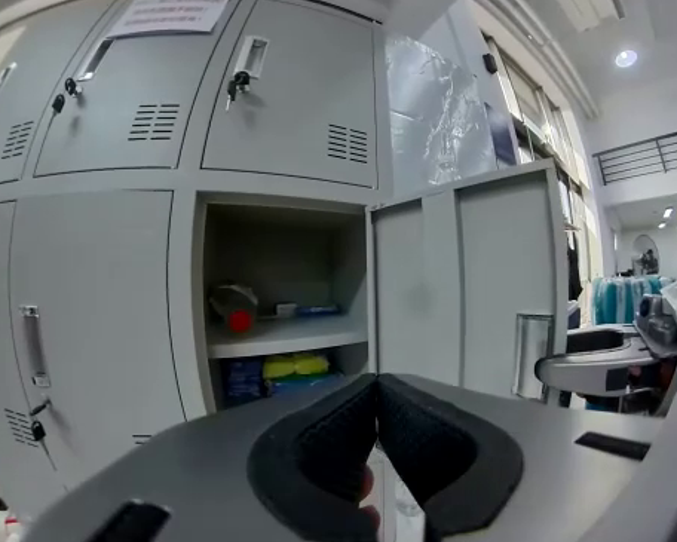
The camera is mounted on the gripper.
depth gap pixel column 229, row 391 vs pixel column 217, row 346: 20.5 cm.
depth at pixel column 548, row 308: 15.2 cm.
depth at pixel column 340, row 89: 32.5 cm.
